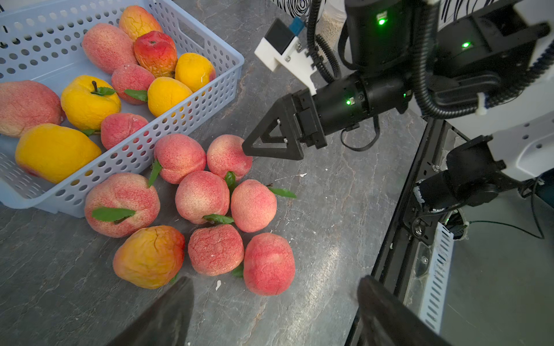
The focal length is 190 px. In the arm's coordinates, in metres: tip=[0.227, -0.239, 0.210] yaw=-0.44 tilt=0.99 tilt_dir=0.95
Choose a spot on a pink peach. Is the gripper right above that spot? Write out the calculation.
Pink peach: pixel (202, 190)
Where the gripper would land: (236, 285)
Offset right in the image ~ -0.057 m
Offset up in the image ~ 0.098 m
Image right, in the arm's axes = (cos(yaw), sin(yaw)) = (cos(-0.44), sin(-0.44)) = (0.905, -0.426)
Image up, in the arm's axes = (-sin(yaw), cos(yaw)) = (0.426, 0.905)
Move = offset right * image right + offset up * image up = -0.057 * (0.905, -0.426) + 0.098 * (0.426, 0.905) = (-0.010, 0.113) m
Target = tip + move = (0.227, -0.239) + (-0.010, 0.113) = (0.217, -0.126) m
Length of the move = sqrt((-0.010)**2 + 0.113**2) = 0.113 m
Lined up (within 0.02 m)? 0.113 >= 0.02, so no
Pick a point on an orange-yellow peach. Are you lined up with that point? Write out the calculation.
Orange-yellow peach: pixel (149, 257)
Where the gripper would land: (236, 285)
Offset right in the image ~ -0.101 m
Offset up in the image ~ 0.024 m
Image right, in the arm's axes = (cos(yaw), sin(yaw)) = (cos(-0.44), sin(-0.44)) = (0.905, -0.426)
Image up, in the arm's axes = (-sin(yaw), cos(yaw)) = (0.426, 0.905)
Move = offset right * image right + offset up * image up = -0.101 * (0.905, -0.426) + 0.024 * (0.426, 0.905) = (-0.081, 0.065) m
Target = tip + move = (0.227, -0.239) + (-0.081, 0.065) = (0.146, -0.174) m
Length of the move = sqrt((-0.081)**2 + 0.065**2) = 0.104 m
Lined up (within 0.02 m)? 0.104 >= 0.02, so no
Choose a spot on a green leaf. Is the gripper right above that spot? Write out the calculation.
Green leaf: pixel (106, 214)
Where the gripper would land: (236, 285)
Offset right in the image ~ -0.144 m
Offset up in the image ~ 0.059 m
Image right, in the arm's axes = (cos(yaw), sin(yaw)) = (cos(-0.44), sin(-0.44)) = (0.905, -0.426)
Image up, in the arm's axes = (-sin(yaw), cos(yaw)) = (0.426, 0.905)
Move = offset right * image right + offset up * image up = -0.144 * (0.905, -0.426) + 0.059 * (0.426, 0.905) = (-0.105, 0.115) m
Target = tip + move = (0.227, -0.239) + (-0.105, 0.115) = (0.122, -0.124) m
Length of the move = sqrt((-0.105)**2 + 0.115**2) = 0.156 m
Lined up (within 0.02 m)? 0.156 >= 0.02, so no
